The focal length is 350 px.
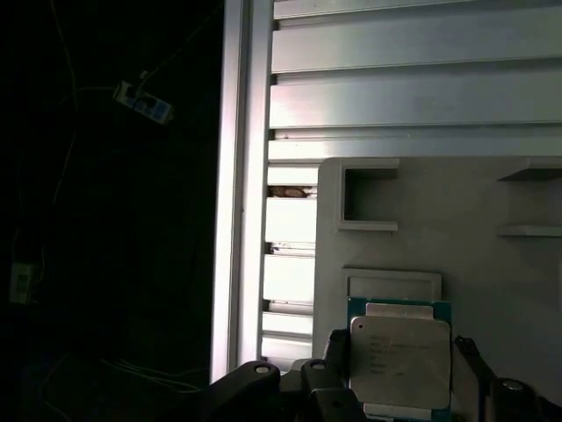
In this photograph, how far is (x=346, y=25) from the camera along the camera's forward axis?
233 mm

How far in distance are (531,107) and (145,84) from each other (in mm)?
1146

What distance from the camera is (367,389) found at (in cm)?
15.2

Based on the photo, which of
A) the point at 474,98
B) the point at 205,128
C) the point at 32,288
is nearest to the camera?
the point at 474,98

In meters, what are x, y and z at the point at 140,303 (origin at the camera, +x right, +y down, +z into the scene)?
(-0.436, 0.269, 1.084)

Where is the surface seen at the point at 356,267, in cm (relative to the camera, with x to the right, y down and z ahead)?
(4.8, 3.1, 21.6)

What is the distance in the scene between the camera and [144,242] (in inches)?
43.00

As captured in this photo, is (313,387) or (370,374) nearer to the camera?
(313,387)

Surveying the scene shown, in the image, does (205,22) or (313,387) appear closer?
(313,387)

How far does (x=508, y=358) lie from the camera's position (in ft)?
0.63

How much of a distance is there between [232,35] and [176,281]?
912mm

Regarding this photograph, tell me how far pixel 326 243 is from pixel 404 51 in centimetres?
13.3

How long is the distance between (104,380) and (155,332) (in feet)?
0.79

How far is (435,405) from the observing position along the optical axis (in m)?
0.14

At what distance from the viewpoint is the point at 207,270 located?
1029mm

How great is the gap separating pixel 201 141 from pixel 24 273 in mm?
799

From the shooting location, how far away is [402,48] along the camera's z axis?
0.729 feet

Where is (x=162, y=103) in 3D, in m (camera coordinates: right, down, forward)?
(-0.369, -0.362, 1.098)

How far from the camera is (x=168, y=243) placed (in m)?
1.07

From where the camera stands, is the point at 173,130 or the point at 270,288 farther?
the point at 173,130

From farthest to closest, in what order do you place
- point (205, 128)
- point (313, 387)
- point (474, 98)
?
point (205, 128) > point (474, 98) > point (313, 387)

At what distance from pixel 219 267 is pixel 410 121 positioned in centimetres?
15.8

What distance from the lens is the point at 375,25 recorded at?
0.748ft
